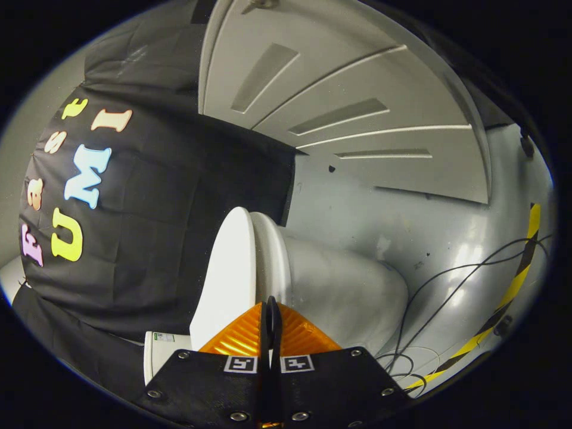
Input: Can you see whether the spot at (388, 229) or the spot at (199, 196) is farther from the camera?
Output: The spot at (199, 196).
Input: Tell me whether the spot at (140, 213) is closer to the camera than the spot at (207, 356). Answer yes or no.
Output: No.
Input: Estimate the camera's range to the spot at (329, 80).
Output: 16.0 cm.
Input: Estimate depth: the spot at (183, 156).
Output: 91.6 cm.
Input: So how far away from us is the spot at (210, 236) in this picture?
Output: 98.8 cm.
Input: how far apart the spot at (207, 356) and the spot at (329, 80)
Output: 27.6 cm.
